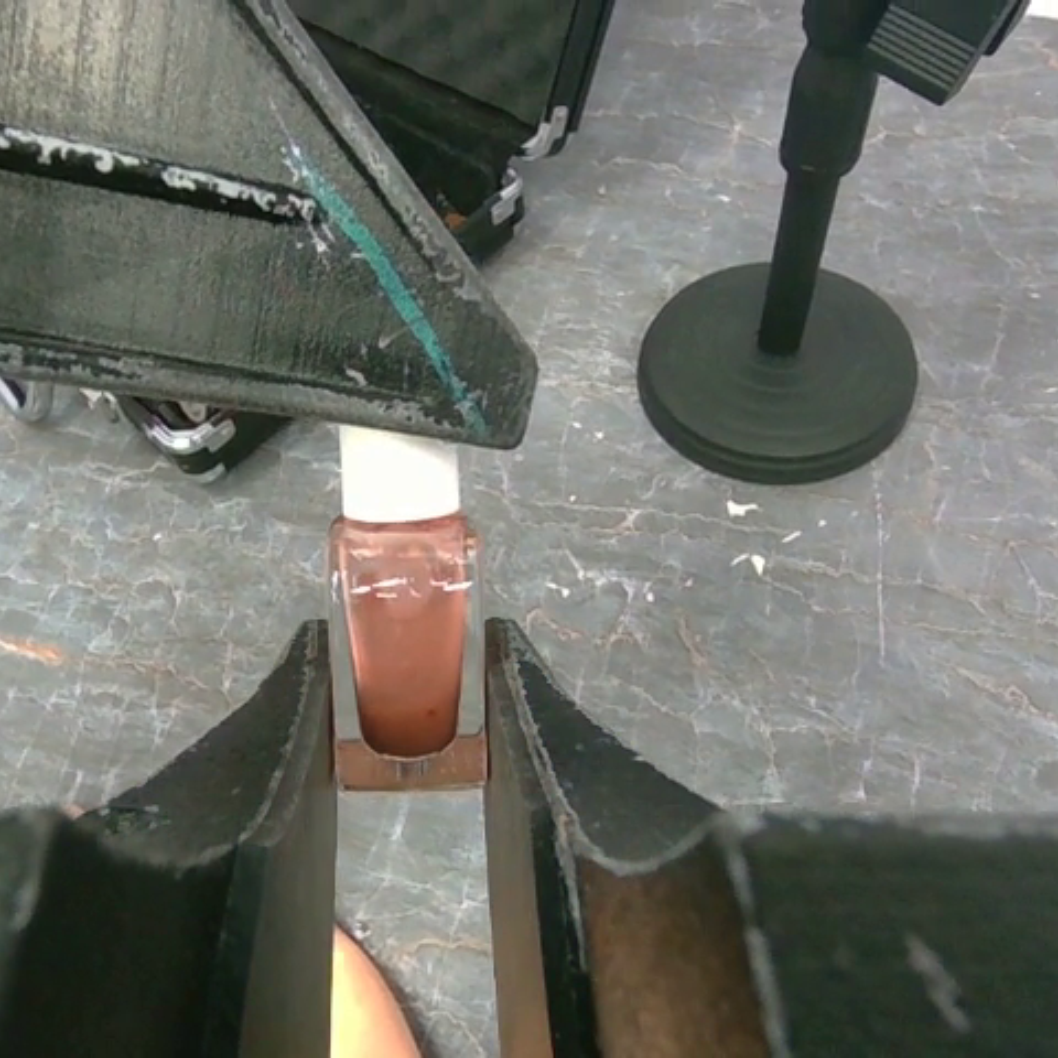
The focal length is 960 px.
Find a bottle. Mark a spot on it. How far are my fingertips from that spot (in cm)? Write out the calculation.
Where the fingertips would meet: at (417, 639), depth: about 15.0 cm
Bottle: at (402, 541), depth: about 12.2 cm
Forward = object depth - fingertip depth = 12.2 - 15.0 = -2.8 cm
Right of the fingertips: about -0.2 cm
Down from the fingertips: about -1.6 cm
Straight-line distance = sqrt(forward^2 + right^2 + down^2) = sqrt((-2.8)^2 + (-0.2)^2 + (-1.6)^2) = 3.2 cm
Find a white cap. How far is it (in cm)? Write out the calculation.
Pixel: (395, 468)
Edges: (343, 476), (457, 469)
Apparent size = sqrt((457 - 343)^2 + (476 - 469)^2) = 114 px
Actual size: about 1.5 cm
Distance = focal length * actual size / apparent size = 960 * 1.5 / 114 = 12.6 cm
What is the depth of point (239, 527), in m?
0.41
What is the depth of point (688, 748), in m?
0.33
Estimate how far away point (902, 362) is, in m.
0.38
